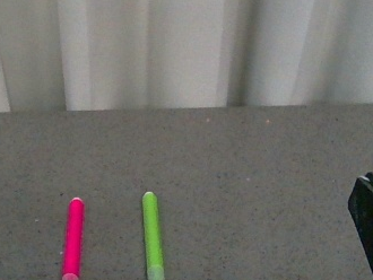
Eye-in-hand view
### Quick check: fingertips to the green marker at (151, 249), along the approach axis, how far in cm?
21.4 cm

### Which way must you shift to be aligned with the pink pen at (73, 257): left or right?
left

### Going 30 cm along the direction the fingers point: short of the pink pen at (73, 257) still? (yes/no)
no

